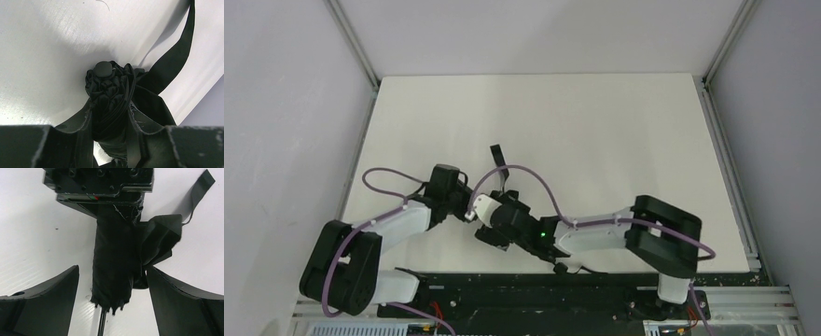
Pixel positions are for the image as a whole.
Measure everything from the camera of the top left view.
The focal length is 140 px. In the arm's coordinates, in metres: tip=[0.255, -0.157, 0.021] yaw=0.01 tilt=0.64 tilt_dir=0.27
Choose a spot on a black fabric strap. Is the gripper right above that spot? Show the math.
Black fabric strap: pixel (183, 49)
Going straight down, the gripper lands at: (102, 91)
Offset right in the picture: about 0.106 m
Offset up in the picture: about 0.032 m
Picture right, in the arm's axes = (cos(yaw), sin(yaw)) = (cos(0.01), sin(0.01)) = (1.000, 0.010)
Picture up, in the arm's axes = (-sin(yaw), cos(yaw)) = (-0.010, 1.000)
Move = offset right * picture right + offset up * picture up = 0.106 * (1.000, 0.010) + 0.032 * (-0.010, 1.000) = (0.106, 0.033) m
New position = tip + move = (0.255, -0.157) + (0.106, 0.033) = (0.361, -0.124) m
Length of the move = sqrt(0.106^2 + 0.033^2) = 0.111 m
Lined up (within 0.02 m)? 0.111 >= 0.02, so no
